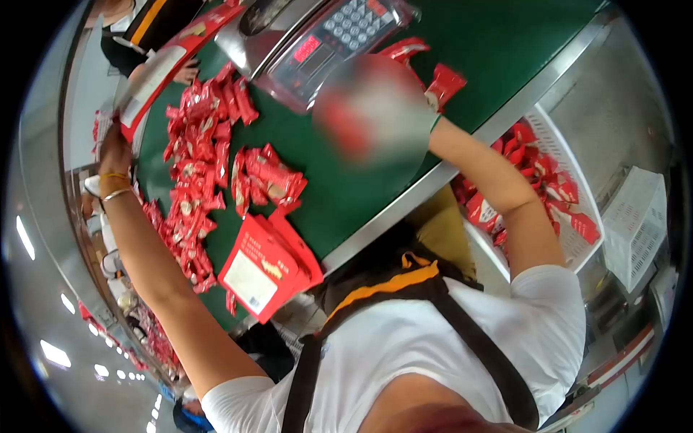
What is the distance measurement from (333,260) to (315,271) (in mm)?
52

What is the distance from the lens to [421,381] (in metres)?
0.150

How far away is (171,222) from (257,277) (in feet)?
1.487

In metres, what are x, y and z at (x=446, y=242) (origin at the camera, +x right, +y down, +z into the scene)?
(0.255, 0.066, 0.515)

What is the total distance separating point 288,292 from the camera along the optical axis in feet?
1.865

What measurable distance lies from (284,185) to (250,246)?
0.788 feet

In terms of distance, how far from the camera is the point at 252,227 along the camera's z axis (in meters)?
0.547

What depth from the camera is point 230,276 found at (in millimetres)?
623

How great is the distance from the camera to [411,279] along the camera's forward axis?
28.9 cm

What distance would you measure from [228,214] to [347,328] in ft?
1.628

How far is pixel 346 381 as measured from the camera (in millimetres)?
179

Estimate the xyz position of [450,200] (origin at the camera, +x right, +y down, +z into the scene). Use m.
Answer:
(0.272, -0.042, 0.529)

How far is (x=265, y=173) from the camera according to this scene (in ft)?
1.432

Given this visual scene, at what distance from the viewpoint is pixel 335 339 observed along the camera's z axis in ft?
0.799

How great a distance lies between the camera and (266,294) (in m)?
0.597

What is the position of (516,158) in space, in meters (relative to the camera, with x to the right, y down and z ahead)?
(0.632, -0.213, 0.616)
